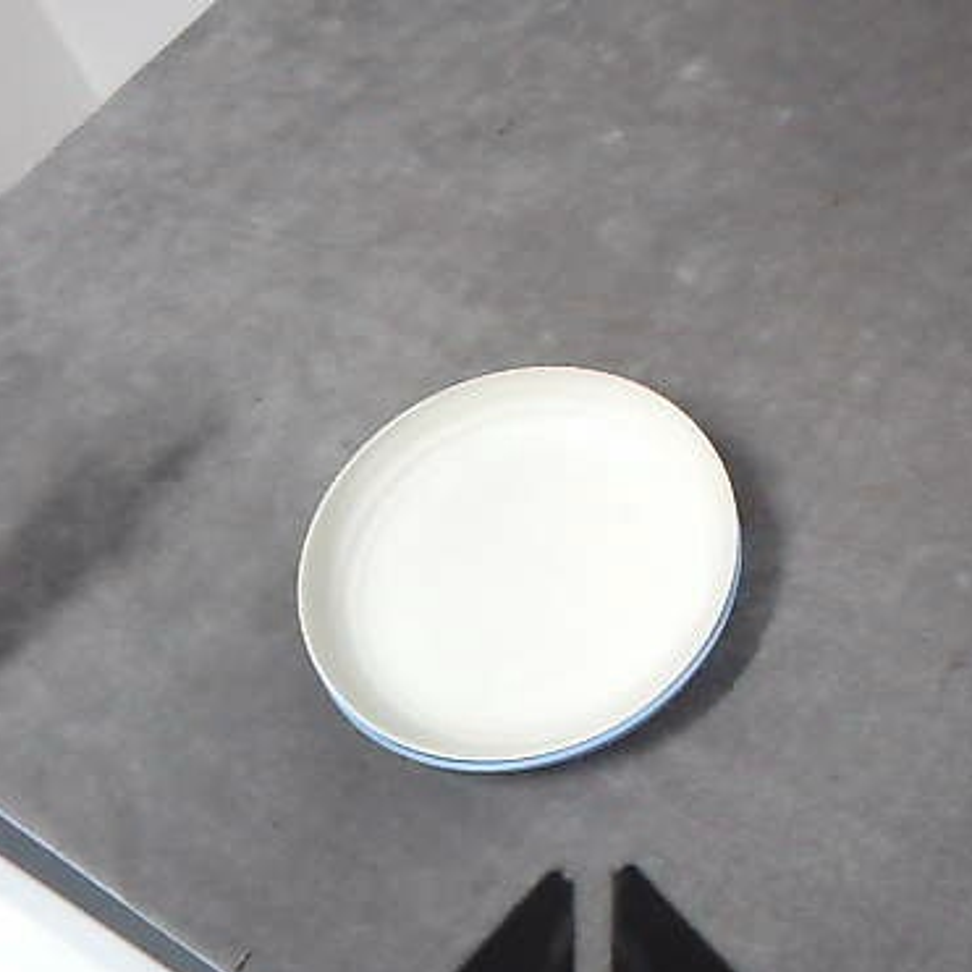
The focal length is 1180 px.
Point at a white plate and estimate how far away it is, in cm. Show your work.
Location: (520, 561)
Endpoints: (300, 614), (739, 526)
Apparent size = sqrt((739 - 300)**2 + (614 - 526)**2) = 448 px
Physical size ~ 20.2 cm
Distance = focal length * physical size / apparent size = 1180 * 20.2 / 448 = 53.2 cm
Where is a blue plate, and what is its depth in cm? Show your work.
Location: (703, 648)
Endpoints: (302, 642), (734, 498)
Apparent size = sqrt((734 - 302)**2 + (642 - 498)**2) = 455 px
Physical size ~ 20.2 cm
Distance = focal length * physical size / apparent size = 1180 * 20.2 / 455 = 52.4 cm
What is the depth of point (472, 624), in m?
0.535
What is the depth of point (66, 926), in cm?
51.3
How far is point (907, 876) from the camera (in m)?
0.441
